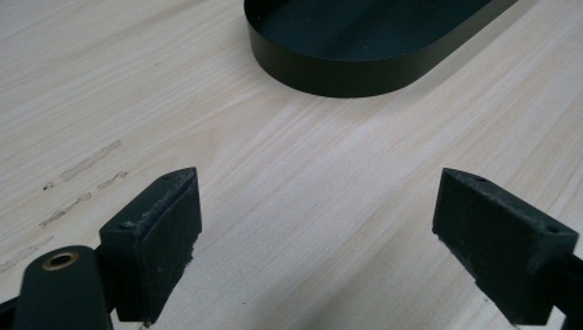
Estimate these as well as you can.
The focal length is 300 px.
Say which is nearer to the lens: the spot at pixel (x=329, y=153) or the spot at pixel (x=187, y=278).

the spot at pixel (x=187, y=278)

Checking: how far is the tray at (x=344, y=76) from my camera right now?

around 19.2 cm

